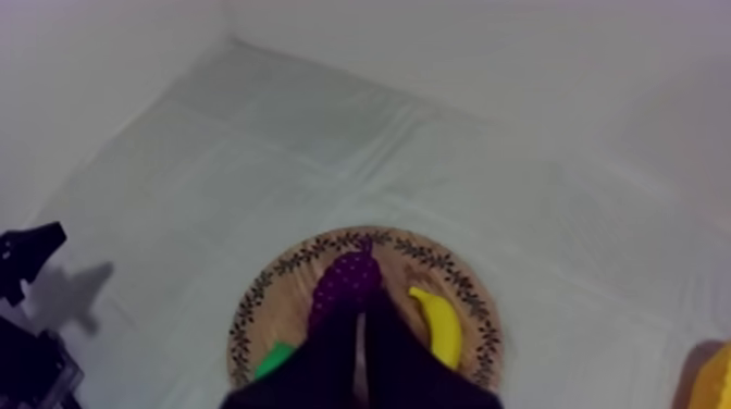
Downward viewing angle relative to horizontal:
53 deg
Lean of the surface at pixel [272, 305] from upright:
88 deg
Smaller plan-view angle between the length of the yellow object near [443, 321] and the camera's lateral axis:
75 deg
